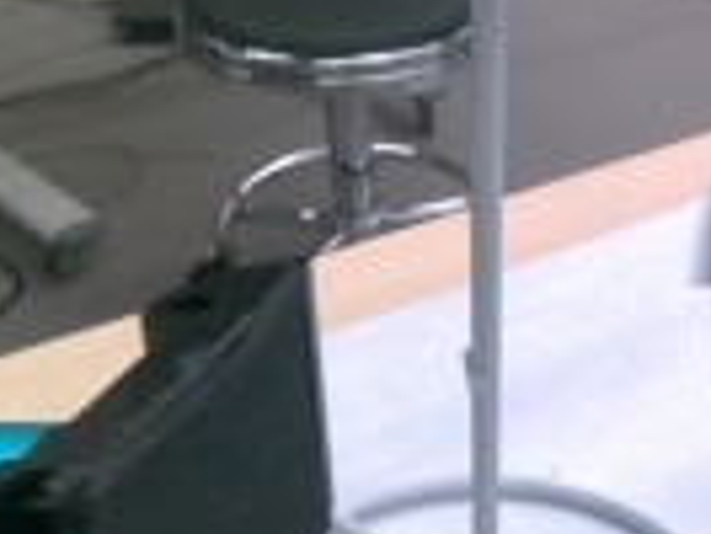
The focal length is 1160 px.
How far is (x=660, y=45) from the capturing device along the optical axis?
2179 millimetres

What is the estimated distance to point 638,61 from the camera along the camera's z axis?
7.015 ft

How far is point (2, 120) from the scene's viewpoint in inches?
79.77

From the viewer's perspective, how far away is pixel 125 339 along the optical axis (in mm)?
420

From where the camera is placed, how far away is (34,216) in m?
1.631

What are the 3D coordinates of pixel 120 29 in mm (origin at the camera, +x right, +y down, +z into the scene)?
(-400, -427, 2257)

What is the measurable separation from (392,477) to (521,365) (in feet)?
0.197

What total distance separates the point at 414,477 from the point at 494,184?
140 mm

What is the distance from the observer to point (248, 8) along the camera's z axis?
120.3cm

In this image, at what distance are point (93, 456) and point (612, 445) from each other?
0.272 meters

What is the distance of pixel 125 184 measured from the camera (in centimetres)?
182.8

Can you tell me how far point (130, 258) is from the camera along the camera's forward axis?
166.3cm

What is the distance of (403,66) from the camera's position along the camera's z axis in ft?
3.705

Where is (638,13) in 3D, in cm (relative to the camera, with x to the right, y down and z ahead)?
(57.3, -52.1, 231.5)

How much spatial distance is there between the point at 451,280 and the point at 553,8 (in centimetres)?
204.7

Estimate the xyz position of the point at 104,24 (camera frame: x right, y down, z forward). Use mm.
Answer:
(-443, -452, 2341)

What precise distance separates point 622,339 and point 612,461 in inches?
2.23
